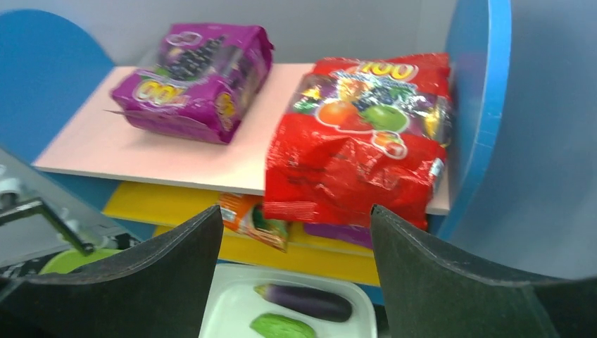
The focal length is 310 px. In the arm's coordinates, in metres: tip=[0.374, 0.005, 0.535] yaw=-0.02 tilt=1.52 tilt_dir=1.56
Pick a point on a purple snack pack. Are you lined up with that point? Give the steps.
Purple snack pack: at (183, 98)
Where the gripper would land if lowered vertically: (298, 241)
Offset right in the picture ≈ -0.120 m
Offset up in the picture ≈ 0.173 m
Picture right, in the arm's axes = (cos(yaw), sin(yaw)) = (cos(-0.02), sin(-0.02)) = (1.000, -0.020)
Picture up, in the arm's axes = (-sin(yaw), cos(yaw)) = (0.020, 1.000)
Move = offset right × picture right + offset up × picture up = -0.120 × (1.000, -0.020) + 0.173 × (0.020, 1.000) = (-0.117, 0.175) m
Target = tip + move = (0.374, 0.005) + (-0.117, 0.175) = (0.257, 0.180) m
Length of the move = √((-0.117)² + 0.175²) = 0.211 m
Lined up (within 0.02 m)? 0.211 ≥ 0.02, so no
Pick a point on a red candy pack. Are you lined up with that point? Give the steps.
Red candy pack: at (357, 153)
Where the gripper would land if lowered vertically: (298, 241)
Offset right in the picture ≈ 0.043 m
Offset up in the picture ≈ 0.071 m
Picture right, in the arm's axes = (cos(yaw), sin(yaw)) = (cos(-0.02), sin(-0.02)) = (1.000, -0.020)
Picture up, in the arm's axes = (-sin(yaw), cos(yaw)) = (0.020, 1.000)
Move = offset right × picture right + offset up × picture up = 0.043 × (1.000, -0.020) + 0.071 × (0.020, 1.000) = (0.044, 0.070) m
Target = tip + move = (0.374, 0.005) + (0.044, 0.070) = (0.418, 0.075) m
Length of the move = √(0.044² + 0.070²) = 0.083 m
Lined up (within 0.02 m)? 0.083 ≥ 0.02, so no
